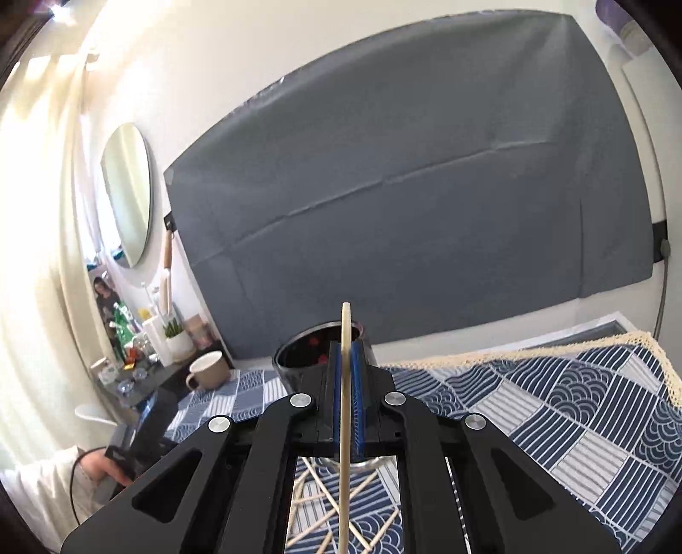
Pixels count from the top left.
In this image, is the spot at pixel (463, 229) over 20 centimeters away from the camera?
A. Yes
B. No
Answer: A
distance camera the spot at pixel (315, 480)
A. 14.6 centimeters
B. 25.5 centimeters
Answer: B
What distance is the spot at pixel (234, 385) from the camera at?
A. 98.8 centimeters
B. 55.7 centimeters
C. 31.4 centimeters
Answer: B
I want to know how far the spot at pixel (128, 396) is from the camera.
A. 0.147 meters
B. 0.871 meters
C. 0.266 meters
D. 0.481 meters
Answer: D
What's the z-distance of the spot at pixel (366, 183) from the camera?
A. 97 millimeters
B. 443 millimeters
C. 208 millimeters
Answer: B
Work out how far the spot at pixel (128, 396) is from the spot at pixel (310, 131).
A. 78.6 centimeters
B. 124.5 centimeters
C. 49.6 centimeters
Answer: A
